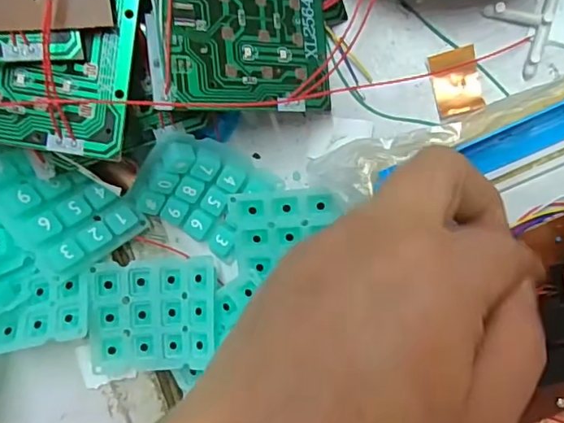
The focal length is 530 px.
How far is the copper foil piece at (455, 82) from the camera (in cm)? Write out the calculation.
Edge pixels: (448, 50), (464, 114)
Actual size ~ 2.9 cm
Size in the image = sqrt((464 - 448)**2 + (114 - 50)**2) = 66 px
Depth = focal length * actual size / size in the image = 530 * 2.9 / 66 = 23.3 cm
